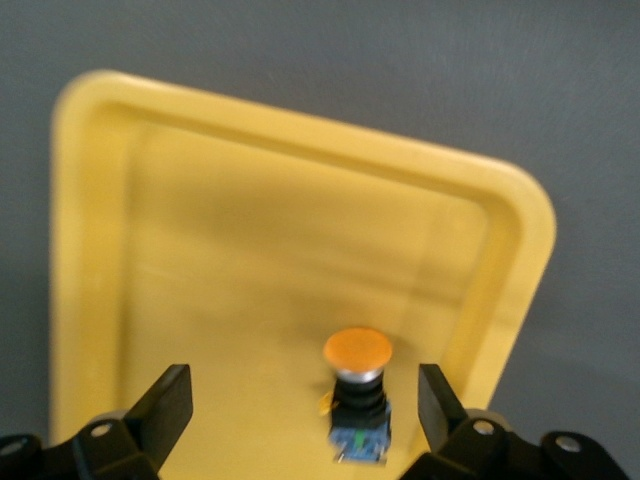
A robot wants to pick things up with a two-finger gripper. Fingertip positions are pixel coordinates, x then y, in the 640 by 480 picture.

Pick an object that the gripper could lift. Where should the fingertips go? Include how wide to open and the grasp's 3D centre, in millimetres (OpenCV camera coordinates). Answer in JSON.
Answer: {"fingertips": [[241, 163], [247, 76]], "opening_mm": 46, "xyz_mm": [-43, -67, 214]}

